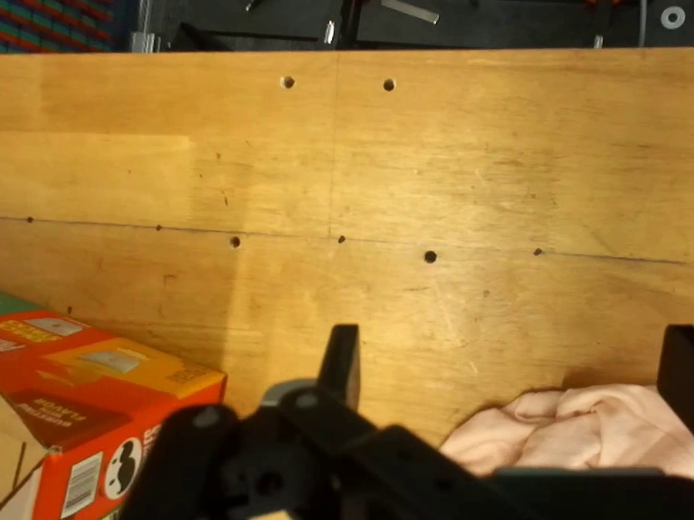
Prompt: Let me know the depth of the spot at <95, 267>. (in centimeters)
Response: 51.1 cm

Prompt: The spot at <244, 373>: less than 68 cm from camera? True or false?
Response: true

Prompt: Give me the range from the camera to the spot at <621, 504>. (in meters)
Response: 0.084 m

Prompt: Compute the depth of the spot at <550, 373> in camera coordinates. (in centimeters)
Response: 39.0 cm

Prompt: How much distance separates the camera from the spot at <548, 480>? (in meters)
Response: 0.091 m

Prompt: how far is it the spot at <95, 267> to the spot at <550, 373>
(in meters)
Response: 0.387 m

